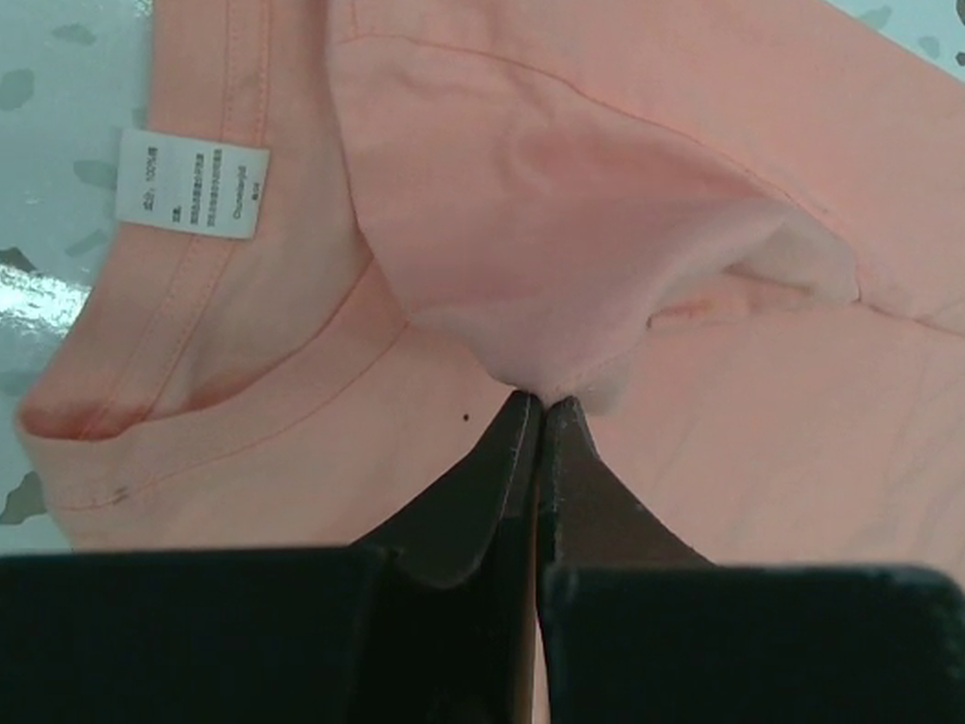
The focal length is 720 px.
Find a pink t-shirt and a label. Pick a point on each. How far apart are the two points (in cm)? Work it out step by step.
Pink t-shirt: pixel (595, 164), depth ≈ 23.5 cm
Label: pixel (182, 184), depth ≈ 19.0 cm
Difference across the image ≈ 11.2 cm
Depth difference = 23.5 - 19.0 = 4.5 cm
Total distance = √(difference across the image² + depth difference²) = √(11.2² + 4.5²) = 12.1 cm
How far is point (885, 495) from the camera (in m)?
0.34
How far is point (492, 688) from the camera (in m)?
0.06
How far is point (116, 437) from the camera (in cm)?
19.6
